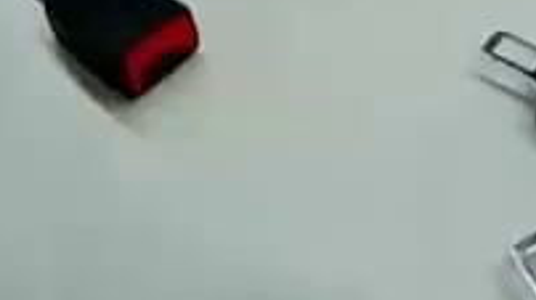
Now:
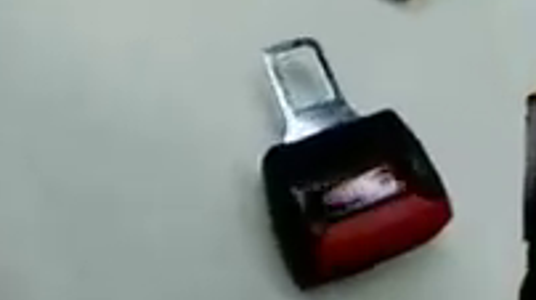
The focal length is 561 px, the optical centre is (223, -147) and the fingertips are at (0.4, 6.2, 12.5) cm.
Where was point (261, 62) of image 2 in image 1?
[507, 257]
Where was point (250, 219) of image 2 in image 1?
out of view
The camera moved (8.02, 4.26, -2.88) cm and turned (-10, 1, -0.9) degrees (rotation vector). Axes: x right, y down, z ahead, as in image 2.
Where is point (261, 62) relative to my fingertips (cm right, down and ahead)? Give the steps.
Same point in image 1: (507, 257)
Lens distortion: too large to triangulate
Depth ≈ 20.7 cm
Right of the camera ≈ 1.5 cm
Down from the camera ≈ 8.1 cm
Offset = (right, down, depth) - fingertips = (1.5, 8.1, 20.7) - (0.4, 6.2, 12.5) = (1.1, 1.9, 8.2) cm
If I closed now, would that point be between the fingertips? no
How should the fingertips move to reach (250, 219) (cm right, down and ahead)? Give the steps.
Same point in image 1: out of view, so can't triangulate
Depth ≈ 15.5 cm
Right of the camera ≈ 0.9 cm
Down from the camera ≈ 11.9 cm
Offset = (right, down, depth) - fingertips = (0.9, 11.9, 15.5) - (0.4, 6.2, 12.5) = (0.5, 5.7, 3.0) cm
If I closed now, would that point be between the fingertips? no
